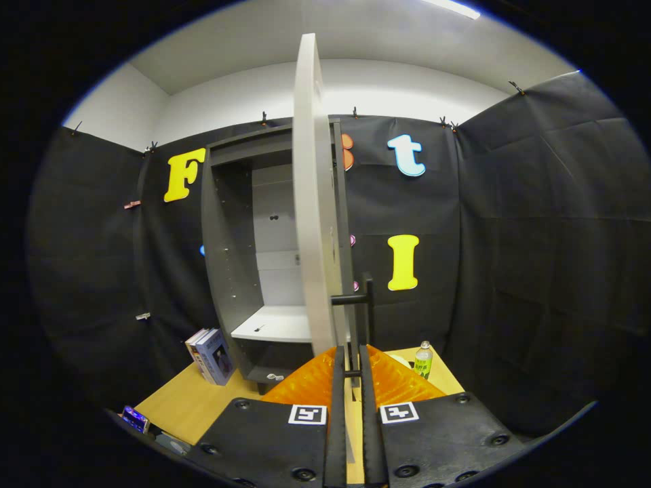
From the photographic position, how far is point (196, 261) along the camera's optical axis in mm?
973

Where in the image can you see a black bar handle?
(369, 306)

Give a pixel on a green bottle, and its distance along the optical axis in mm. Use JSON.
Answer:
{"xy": [423, 360], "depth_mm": 576}

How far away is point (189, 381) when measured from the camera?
0.594 meters

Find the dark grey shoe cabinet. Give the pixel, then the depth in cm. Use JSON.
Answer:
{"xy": [230, 271], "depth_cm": 63.2}

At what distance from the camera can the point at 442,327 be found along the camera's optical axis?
0.996 meters

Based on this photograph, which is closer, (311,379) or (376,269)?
(311,379)

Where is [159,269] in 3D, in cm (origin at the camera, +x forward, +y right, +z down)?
(95.9, -91.4, 14.3)

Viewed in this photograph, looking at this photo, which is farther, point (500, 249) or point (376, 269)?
point (376, 269)

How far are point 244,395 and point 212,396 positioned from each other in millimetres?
130

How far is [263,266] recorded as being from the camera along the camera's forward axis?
2.732ft

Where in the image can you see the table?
(182, 406)

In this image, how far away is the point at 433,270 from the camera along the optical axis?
97.5 cm

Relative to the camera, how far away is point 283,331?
0.582 metres

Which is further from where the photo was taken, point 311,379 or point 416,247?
point 416,247

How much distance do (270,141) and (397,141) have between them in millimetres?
664

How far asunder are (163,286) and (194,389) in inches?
26.20

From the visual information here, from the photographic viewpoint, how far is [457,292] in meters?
0.975

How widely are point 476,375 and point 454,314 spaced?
426 millimetres

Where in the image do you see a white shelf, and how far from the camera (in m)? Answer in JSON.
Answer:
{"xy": [273, 326], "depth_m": 0.620}

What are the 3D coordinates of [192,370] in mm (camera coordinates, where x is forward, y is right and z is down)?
(682, -606, 611)

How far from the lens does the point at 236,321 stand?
61.0cm
